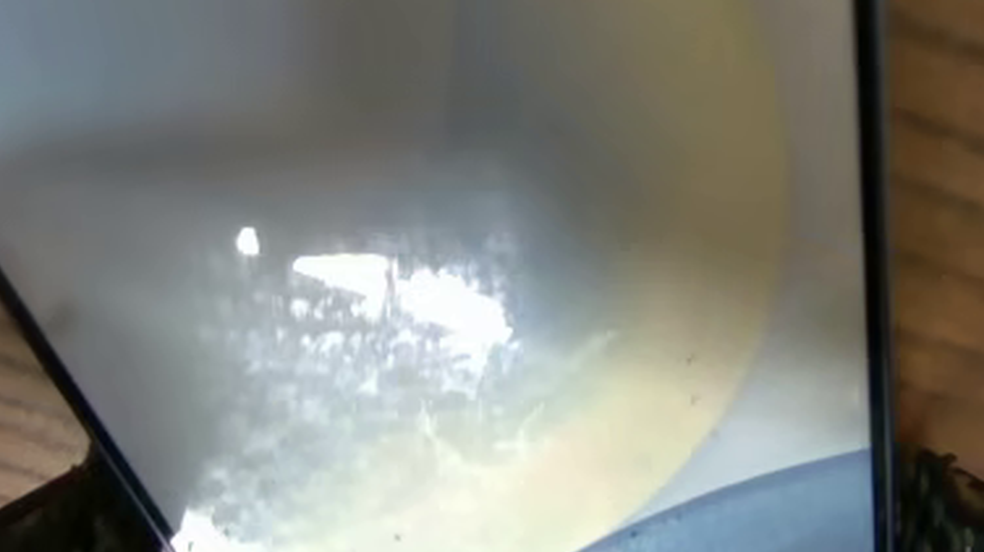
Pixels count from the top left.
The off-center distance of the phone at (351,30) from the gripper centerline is 0.013 meters left.
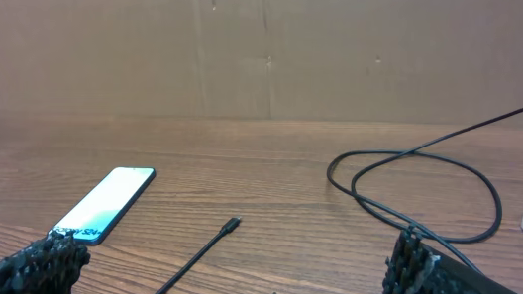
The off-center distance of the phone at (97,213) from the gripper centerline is 0.182 meters left.
